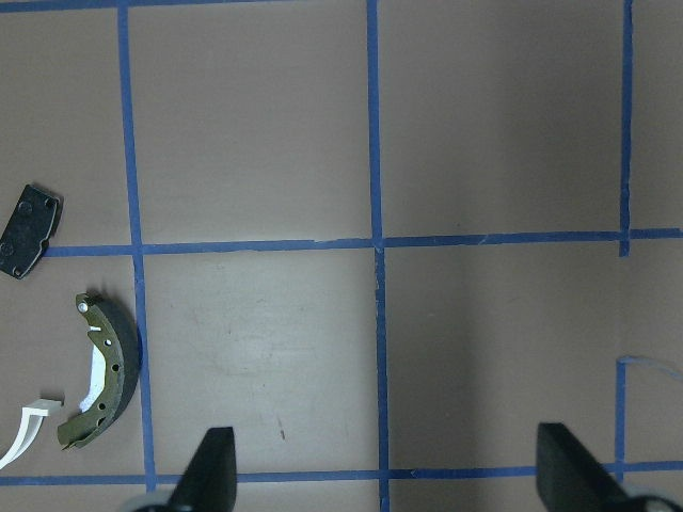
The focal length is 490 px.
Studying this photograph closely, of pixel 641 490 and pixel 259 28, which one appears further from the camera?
pixel 641 490

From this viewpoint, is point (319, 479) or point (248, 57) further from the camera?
point (319, 479)

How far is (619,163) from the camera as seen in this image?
48.0 centimetres

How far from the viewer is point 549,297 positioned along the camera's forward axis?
490 mm

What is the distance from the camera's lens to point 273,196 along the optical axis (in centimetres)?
48.6

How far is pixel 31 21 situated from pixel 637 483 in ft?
2.490

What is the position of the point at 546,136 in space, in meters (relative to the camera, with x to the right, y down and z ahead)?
(0.196, -0.118, 0.478)

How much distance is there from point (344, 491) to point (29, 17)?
56.3 cm

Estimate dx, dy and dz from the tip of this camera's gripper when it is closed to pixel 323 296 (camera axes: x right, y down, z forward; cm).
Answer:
(-3.3, -2.0, 33.3)

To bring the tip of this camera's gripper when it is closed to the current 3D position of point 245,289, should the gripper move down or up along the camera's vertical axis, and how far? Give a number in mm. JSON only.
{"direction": "up", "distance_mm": 26}

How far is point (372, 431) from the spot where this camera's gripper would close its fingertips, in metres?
0.364

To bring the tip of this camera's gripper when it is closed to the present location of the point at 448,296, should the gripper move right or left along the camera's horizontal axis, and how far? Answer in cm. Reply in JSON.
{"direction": "right", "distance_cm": 9.1}

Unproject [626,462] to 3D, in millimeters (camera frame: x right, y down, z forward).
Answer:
(289, 209, 503)

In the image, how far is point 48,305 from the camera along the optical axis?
0.497 metres

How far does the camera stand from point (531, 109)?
47.6cm

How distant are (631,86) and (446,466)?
41.6cm

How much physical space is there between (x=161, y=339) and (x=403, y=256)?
0.257m

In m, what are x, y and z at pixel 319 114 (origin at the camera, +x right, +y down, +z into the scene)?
(-0.024, -0.139, 0.479)

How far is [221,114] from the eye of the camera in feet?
1.575

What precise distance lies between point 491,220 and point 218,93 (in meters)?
0.293

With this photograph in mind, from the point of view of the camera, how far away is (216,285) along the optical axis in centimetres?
49.4

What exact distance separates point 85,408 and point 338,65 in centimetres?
42.3

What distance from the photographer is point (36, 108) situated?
1.581 feet

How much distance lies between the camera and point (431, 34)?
0.472m
